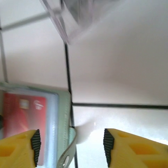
Q1. Give the horizontal offset in the image from the fingertips to the red card at column 23, row 112.
(A) 0.060 m to the left
(B) 0.060 m to the right
A1. A

Q2. remaining TCP advance to the card holder at column 62, row 101?
(A) 0.061 m
(B) 0.188 m
(C) 0.107 m
A2. A

Q3. How far must the arm move sideways so the gripper is aligned with the card holder at column 62, row 101?
A3. 0.010 m to the left

Q4. The red card at column 23, row 112: still ahead of the fingertips after they advance 0.099 m in the direction they face?
(A) Yes
(B) No
A4. B

